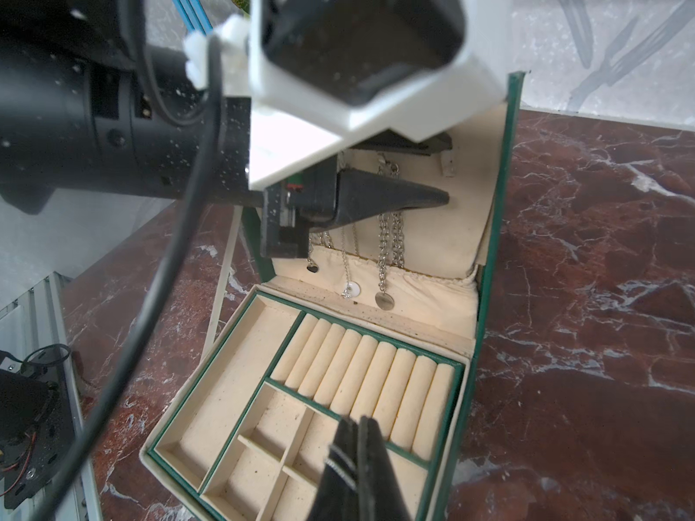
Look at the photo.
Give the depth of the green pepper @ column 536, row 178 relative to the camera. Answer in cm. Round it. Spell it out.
Green pepper not visible.

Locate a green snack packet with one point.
Not visible.

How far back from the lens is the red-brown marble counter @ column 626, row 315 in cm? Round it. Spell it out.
Twenty-five centimetres.

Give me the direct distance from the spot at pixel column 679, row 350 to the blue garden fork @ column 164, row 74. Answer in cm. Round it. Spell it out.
Not in view.

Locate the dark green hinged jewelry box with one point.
column 465, row 396

